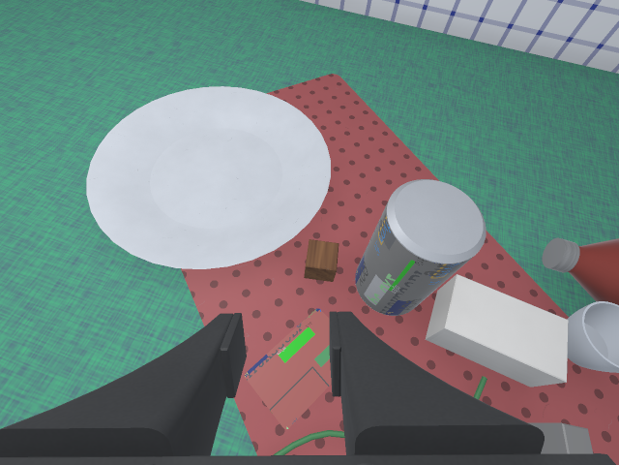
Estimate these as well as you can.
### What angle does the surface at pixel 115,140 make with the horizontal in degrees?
Approximately 24 degrees.

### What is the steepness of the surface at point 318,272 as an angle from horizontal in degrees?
Approximately 89 degrees.

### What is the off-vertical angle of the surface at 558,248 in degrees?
Approximately 0 degrees.

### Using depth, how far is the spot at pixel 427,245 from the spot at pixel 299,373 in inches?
Approximately 6.0 in.

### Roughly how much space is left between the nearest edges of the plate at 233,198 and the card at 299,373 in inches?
Approximately 2.6 in.

